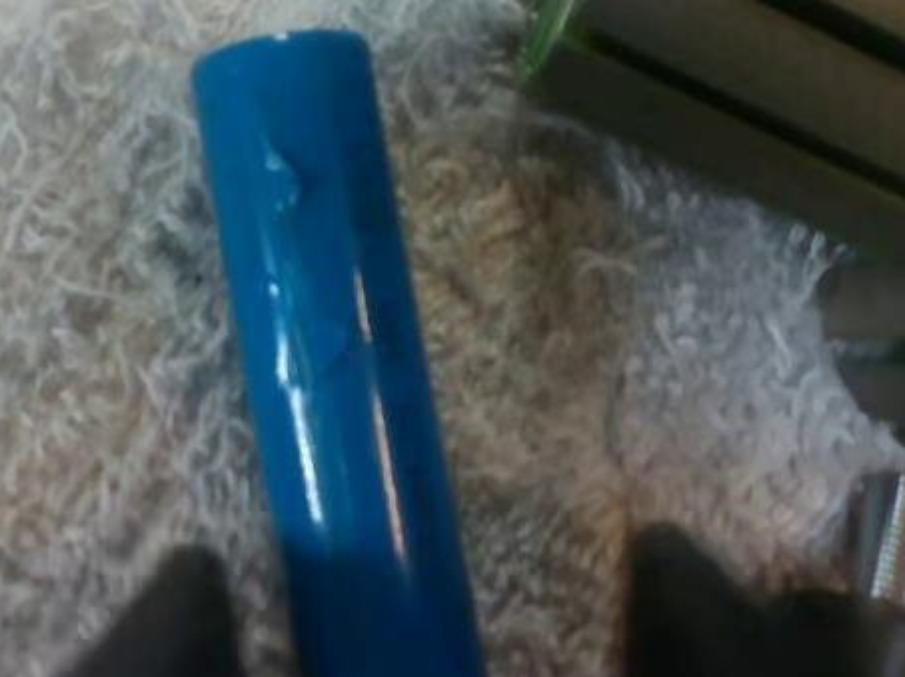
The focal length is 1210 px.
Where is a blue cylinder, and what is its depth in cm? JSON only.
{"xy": [288, 104], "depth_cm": 11.4}
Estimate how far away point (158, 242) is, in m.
0.13
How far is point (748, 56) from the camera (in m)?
0.10
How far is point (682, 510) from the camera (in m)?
0.13
